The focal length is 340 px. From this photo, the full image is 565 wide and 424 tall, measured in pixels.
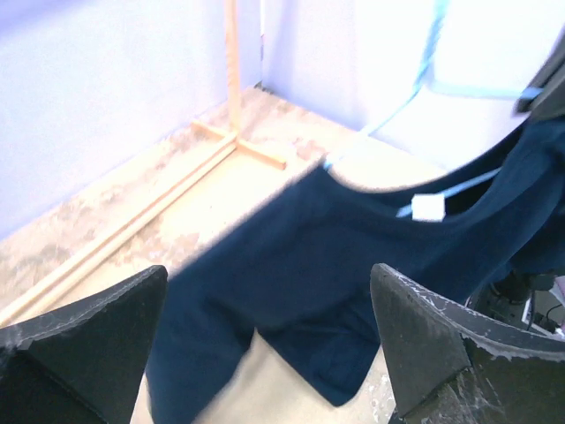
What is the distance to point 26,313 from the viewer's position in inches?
20.18

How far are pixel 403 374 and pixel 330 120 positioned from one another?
0.934 m

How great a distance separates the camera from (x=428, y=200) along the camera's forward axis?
26.9 cm

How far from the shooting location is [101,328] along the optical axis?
0.315 ft

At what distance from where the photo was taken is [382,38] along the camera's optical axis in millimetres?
762

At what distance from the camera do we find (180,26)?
0.732 meters

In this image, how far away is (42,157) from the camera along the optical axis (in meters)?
0.621

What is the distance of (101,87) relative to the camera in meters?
0.651

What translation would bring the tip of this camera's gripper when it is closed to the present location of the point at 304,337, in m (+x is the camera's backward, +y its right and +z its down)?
(-0.367, 0.034, 0.160)

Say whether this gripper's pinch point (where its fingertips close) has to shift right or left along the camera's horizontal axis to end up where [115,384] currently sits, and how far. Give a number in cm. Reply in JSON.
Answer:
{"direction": "left", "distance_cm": 4.4}

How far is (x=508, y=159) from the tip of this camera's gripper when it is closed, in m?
0.207

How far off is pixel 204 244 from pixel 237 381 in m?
0.251

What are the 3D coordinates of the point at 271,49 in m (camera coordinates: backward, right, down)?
(-0.966, -0.044, -0.466)

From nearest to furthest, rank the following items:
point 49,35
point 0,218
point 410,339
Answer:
point 410,339 < point 49,35 < point 0,218

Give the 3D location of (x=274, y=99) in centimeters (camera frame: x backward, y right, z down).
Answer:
(-97.6, -3.4, -32.9)

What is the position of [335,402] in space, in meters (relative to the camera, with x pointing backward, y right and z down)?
(-0.478, 0.069, 0.262)

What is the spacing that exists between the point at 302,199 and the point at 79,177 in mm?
643

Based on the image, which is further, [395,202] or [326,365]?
[326,365]

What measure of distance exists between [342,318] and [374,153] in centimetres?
46.6

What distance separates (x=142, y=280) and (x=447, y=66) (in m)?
0.783

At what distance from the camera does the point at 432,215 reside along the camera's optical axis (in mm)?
265

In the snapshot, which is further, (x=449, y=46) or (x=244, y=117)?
(x=244, y=117)

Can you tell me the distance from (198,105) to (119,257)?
0.455 metres

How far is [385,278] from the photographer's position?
12.9 centimetres

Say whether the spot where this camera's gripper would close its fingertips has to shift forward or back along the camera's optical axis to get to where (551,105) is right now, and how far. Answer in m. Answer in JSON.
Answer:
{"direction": "forward", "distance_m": 0.086}

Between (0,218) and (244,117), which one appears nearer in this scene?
(0,218)

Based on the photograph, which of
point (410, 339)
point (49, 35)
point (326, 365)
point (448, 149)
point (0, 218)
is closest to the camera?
point (410, 339)
